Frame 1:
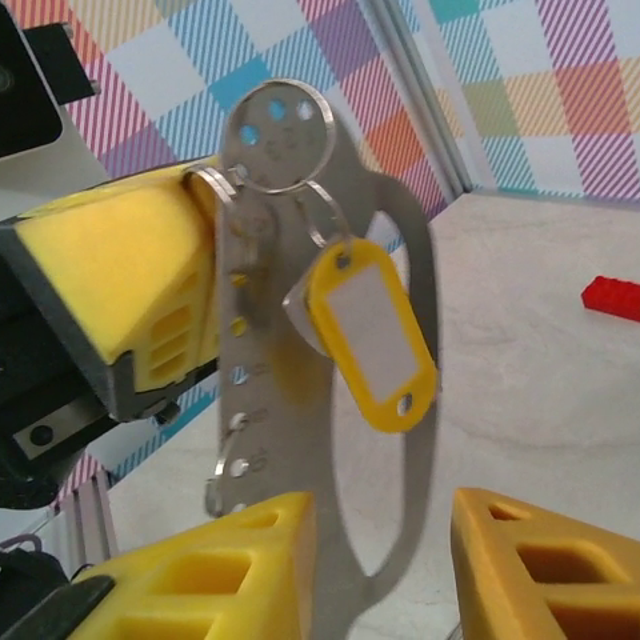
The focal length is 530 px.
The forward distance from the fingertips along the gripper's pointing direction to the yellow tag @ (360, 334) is 4.0 cm.
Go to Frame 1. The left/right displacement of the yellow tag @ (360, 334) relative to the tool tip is 0.5 cm left.
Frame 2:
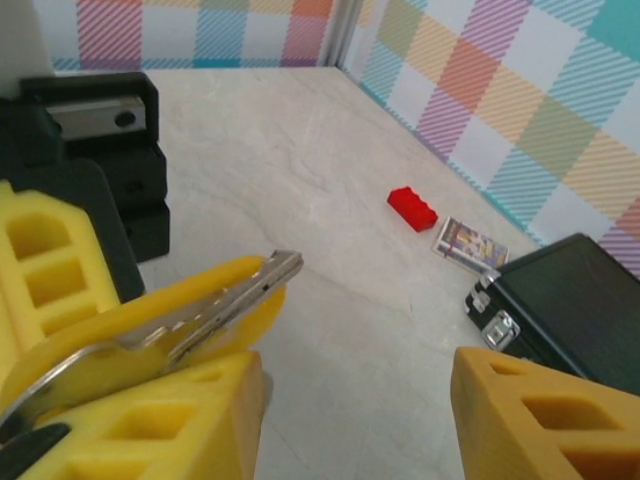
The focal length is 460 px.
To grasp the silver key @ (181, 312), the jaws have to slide left.
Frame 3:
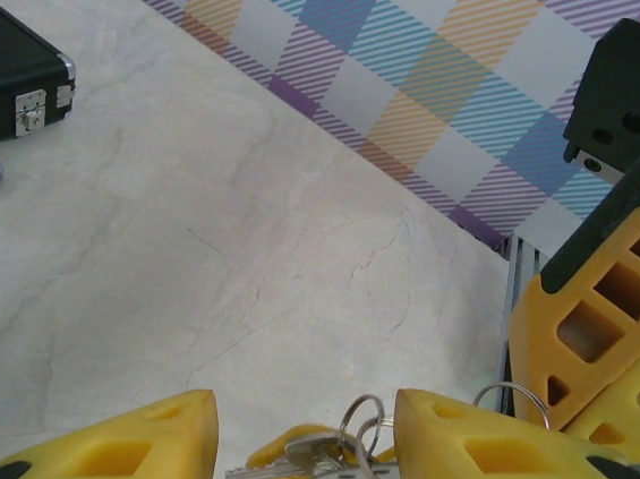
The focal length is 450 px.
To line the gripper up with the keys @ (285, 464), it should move 0.5 cm left and 3.4 cm down.
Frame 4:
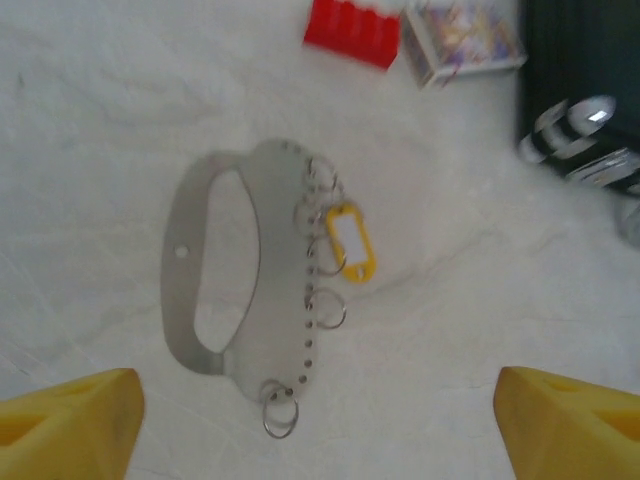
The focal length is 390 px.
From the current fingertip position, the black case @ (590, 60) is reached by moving 17.9 cm right, 6.7 cm up and 21.0 cm forward.
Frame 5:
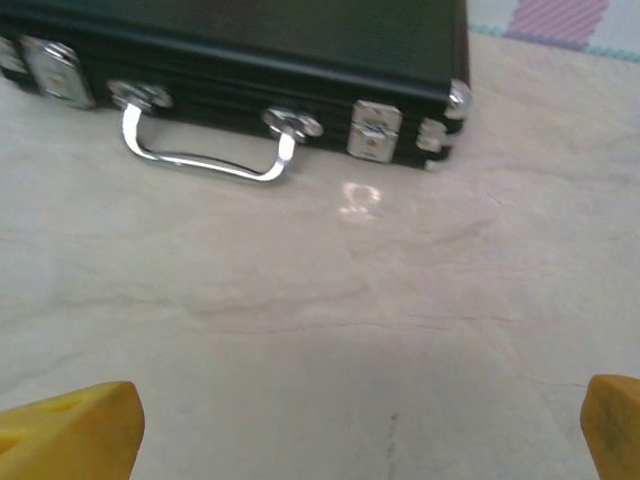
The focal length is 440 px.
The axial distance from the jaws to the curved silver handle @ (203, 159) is 19.3 cm.
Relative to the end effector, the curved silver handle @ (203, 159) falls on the left.
